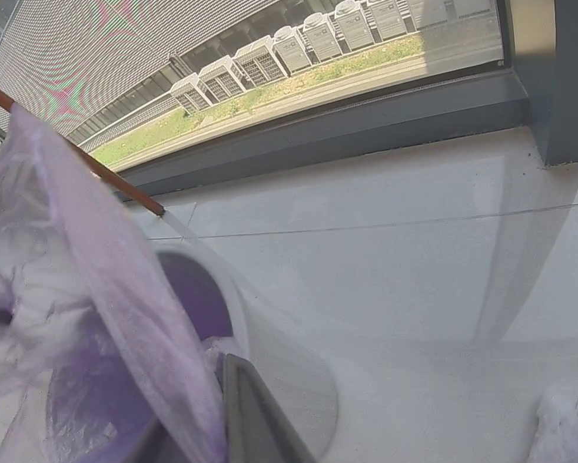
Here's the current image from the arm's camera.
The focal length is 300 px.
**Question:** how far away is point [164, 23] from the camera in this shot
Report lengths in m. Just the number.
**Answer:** 0.444

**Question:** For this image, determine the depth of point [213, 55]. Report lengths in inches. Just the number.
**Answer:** 19.5

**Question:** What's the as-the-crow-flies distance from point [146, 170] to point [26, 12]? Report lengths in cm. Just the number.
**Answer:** 51.1

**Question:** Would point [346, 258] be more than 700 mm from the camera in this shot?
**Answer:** no

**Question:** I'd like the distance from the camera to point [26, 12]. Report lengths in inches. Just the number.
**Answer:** 15.8

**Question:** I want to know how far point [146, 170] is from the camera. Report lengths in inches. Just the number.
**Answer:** 30.6

